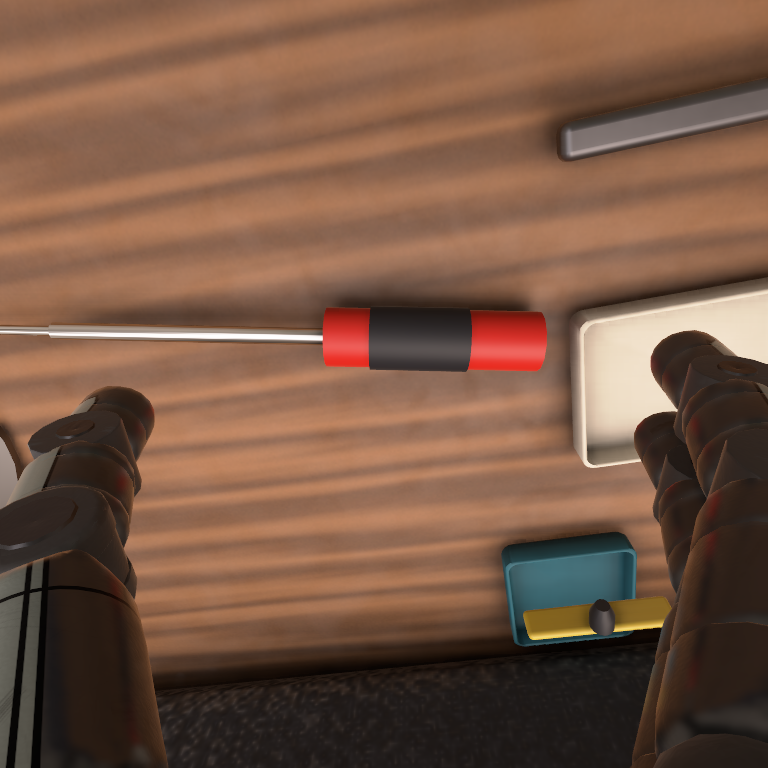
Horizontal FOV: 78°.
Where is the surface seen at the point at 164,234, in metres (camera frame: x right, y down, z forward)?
(-0.125, -0.085, 0.268)

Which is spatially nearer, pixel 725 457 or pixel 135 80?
pixel 725 457

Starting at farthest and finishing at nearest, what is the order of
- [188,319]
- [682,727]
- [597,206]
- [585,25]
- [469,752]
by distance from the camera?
[469,752] > [188,319] > [597,206] > [585,25] > [682,727]

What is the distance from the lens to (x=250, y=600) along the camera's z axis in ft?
1.29

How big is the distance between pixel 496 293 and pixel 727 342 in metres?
0.14

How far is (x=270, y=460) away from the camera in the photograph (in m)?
0.33

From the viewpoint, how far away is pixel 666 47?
0.22m

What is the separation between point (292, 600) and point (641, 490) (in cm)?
28.3

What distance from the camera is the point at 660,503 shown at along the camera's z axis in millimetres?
105

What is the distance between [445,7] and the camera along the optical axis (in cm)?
22.0

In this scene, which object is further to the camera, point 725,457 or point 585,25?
point 585,25

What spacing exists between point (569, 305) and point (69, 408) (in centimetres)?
33.0

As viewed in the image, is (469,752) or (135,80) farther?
(469,752)

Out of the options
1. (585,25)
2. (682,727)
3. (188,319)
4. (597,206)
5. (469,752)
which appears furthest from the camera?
(469,752)

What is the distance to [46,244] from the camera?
27.3 cm

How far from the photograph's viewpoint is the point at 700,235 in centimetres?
25.9

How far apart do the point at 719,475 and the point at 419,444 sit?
25.4 centimetres

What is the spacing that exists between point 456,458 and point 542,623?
11.2 centimetres

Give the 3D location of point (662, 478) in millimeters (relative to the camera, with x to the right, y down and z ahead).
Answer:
(65, 22, 110)

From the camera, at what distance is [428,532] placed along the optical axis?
1.164ft

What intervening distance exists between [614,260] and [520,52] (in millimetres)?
117

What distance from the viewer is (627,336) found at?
281 millimetres

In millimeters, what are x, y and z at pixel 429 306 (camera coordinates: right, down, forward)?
(27, -46, 281)
